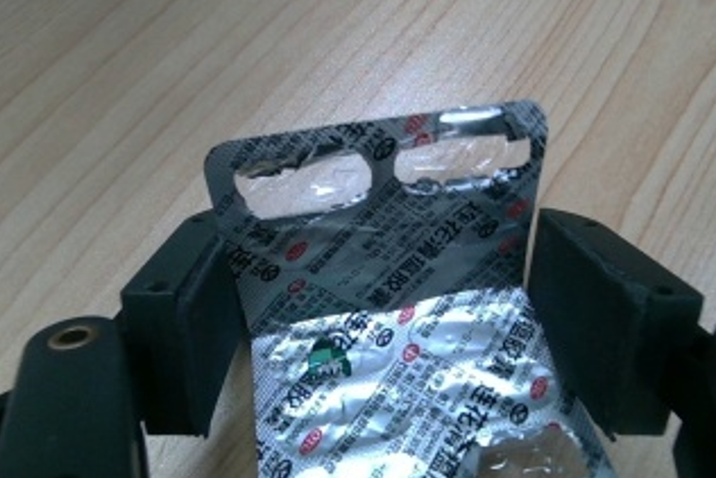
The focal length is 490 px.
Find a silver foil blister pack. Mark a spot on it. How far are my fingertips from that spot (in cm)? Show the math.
Where the fingertips would meet: pixel (402, 258), depth ≈ 11.2 cm
Silver foil blister pack: pixel (420, 424), depth ≈ 8.2 cm
Forward = object depth - fingertip depth = 8.2 - 11.2 = -3.0 cm
Right of the fingertips ≈ 0.0 cm
Down from the fingertips ≈ 2.7 cm
Distance = √(forward² + right² + down²) = √((-3.0)² + 0.0² + 2.7²) = 4.0 cm
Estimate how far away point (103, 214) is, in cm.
11.4
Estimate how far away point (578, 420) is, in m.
0.081
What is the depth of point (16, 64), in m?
0.129
